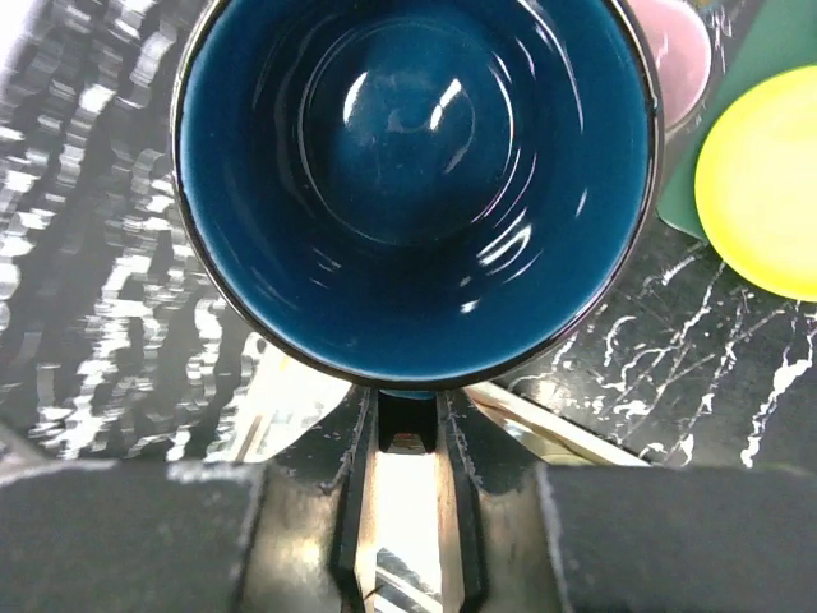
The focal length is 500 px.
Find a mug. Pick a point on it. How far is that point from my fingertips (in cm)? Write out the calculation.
Where the fingertips would meet: at (407, 377), depth ≈ 14.9 cm
Mug: at (415, 179), depth ≈ 14.6 cm
Ahead = object depth - fingertip depth = 14.6 - 14.9 = -0.3 cm
Right of the fingertips ≈ 0.2 cm
Down from the fingertips ≈ -5.8 cm
Distance = √(ahead² + right² + down²) = √((-0.3)² + 0.2² + (-5.8)²) = 5.8 cm
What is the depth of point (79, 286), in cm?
45.3
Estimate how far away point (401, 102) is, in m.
0.135
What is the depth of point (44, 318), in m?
0.460
